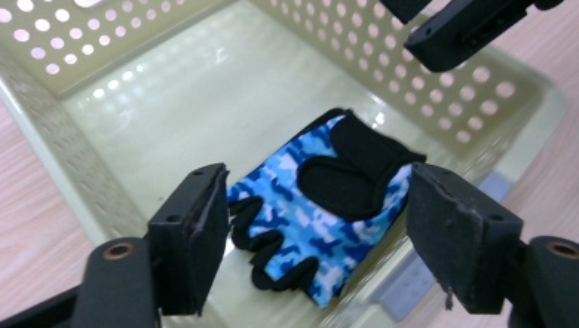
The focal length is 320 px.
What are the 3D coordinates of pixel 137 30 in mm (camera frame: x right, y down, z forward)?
(-128, -113, 271)

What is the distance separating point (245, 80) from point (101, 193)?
14.4 centimetres

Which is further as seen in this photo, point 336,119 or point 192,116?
point 192,116

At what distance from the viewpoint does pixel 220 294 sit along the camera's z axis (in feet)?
0.642

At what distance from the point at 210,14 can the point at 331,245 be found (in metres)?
0.248

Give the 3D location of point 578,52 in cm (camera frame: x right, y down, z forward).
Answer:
(24.4, -9.4, 26.7)

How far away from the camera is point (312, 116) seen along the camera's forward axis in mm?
252

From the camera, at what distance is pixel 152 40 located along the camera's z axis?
28.5 centimetres

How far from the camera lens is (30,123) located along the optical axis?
0.513 ft

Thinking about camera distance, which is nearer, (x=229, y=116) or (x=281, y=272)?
(x=281, y=272)

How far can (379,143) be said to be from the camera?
20.6 cm

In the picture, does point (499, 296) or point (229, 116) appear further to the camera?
point (229, 116)

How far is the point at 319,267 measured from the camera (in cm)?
18.2

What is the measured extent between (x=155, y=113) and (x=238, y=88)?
7.0cm

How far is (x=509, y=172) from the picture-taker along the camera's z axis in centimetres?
13.5

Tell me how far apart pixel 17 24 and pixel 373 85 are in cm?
25.5

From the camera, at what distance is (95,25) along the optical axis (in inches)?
9.72

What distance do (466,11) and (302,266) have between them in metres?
0.145

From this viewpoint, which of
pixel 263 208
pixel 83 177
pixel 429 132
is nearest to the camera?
pixel 83 177

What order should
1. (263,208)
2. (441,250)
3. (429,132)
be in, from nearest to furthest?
(441,250) < (263,208) < (429,132)

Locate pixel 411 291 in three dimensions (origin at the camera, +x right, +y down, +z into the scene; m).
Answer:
(0.045, 0.046, 0.117)

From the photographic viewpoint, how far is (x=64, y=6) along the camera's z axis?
0.743 ft

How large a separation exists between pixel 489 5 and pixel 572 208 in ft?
0.555
